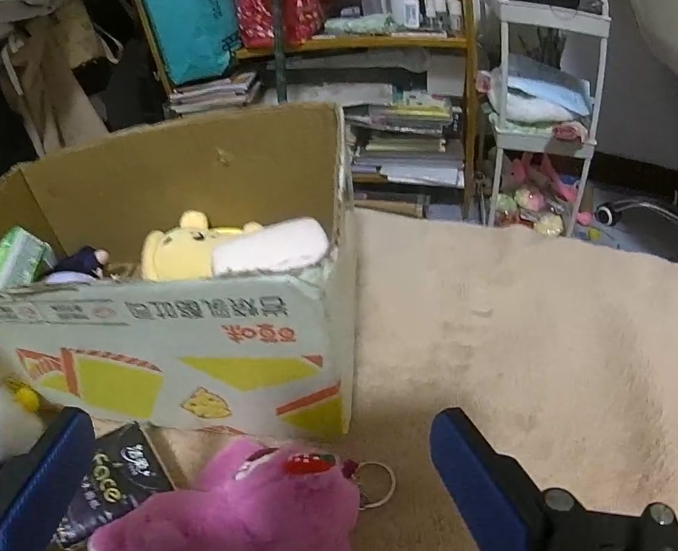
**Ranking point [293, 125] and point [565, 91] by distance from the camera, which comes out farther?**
Point [565, 91]

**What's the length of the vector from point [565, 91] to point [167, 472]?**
~83.6 centimeters

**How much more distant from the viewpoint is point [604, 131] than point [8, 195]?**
~76.5 centimeters

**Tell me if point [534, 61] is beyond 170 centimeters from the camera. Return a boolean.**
False

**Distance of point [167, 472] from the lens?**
~17.0 centimeters

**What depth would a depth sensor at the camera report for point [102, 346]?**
~15.2 centimeters

